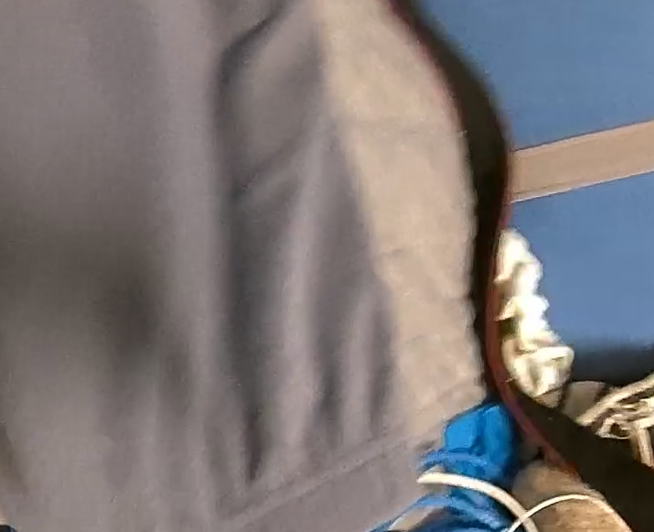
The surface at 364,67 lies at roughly 45 cm from the camera.
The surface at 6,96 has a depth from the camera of 18 cm.
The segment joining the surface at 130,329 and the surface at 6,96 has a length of 8 cm.
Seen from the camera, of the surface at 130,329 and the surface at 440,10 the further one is the surface at 440,10.
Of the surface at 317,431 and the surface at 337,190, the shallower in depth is the surface at 317,431.
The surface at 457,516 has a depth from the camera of 40 cm.
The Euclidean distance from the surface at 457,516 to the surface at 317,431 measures 22 cm.
